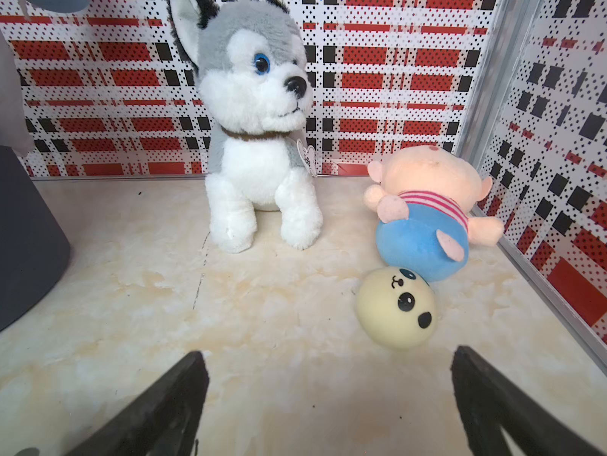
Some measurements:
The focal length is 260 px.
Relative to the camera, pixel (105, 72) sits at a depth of 16.6 inches.
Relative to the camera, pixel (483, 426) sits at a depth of 3.0 inches.
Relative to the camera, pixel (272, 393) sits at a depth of 7.7 inches.
